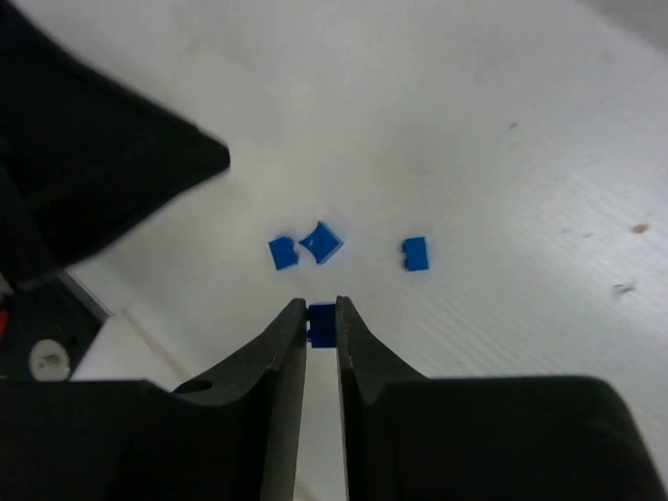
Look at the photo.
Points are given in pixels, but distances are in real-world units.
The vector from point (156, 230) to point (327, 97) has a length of 12.7 centimeters.
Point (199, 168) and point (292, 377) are 9.4 centimeters apart.
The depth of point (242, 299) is 22.9 centimeters.
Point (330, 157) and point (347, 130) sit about 1.6 centimeters from each other.
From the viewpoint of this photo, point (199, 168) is 15.9 centimeters away.
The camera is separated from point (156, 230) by 24.7 centimeters.
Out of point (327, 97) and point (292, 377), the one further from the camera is point (327, 97).
